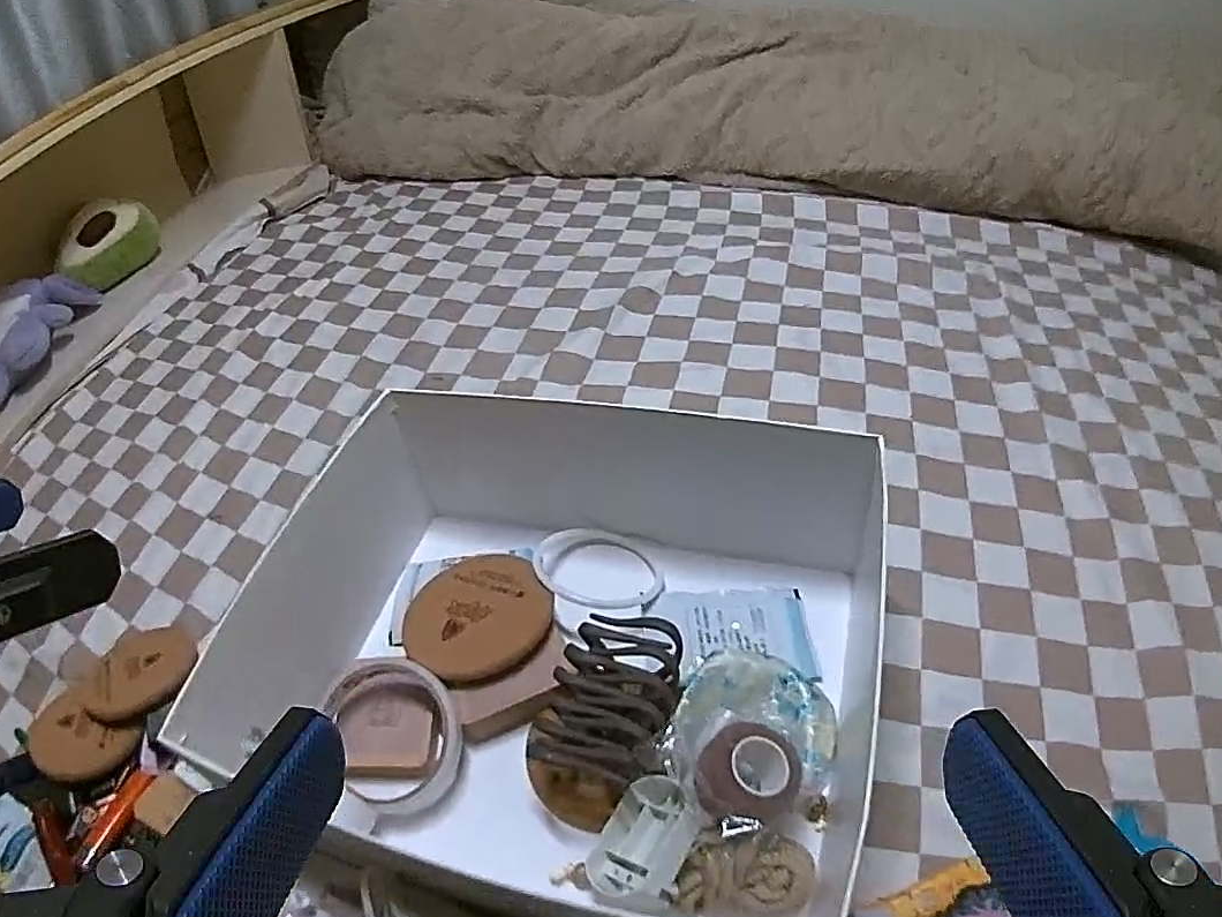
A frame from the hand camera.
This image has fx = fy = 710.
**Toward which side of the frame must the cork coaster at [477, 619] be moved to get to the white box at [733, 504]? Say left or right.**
right

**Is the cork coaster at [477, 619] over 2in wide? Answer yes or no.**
yes

